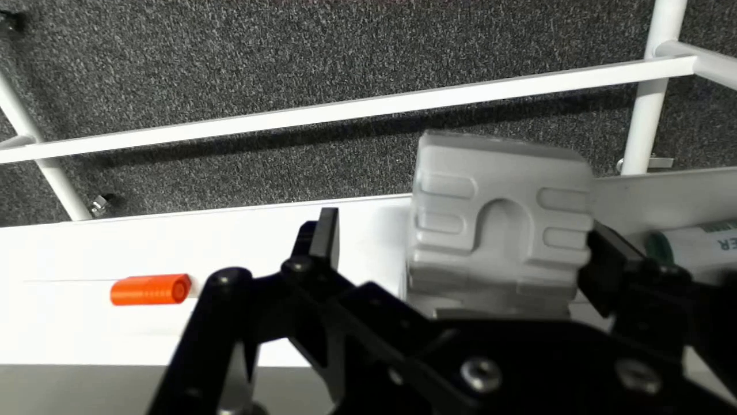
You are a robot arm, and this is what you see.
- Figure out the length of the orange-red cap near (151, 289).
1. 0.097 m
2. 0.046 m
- 2.
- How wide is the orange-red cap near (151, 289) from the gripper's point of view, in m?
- 0.017 m
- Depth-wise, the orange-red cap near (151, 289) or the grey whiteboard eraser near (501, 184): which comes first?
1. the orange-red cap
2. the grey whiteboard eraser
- 2.
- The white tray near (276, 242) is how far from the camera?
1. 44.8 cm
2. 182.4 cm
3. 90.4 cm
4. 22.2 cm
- 4.
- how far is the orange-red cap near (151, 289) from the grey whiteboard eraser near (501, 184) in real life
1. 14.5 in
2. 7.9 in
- 2.
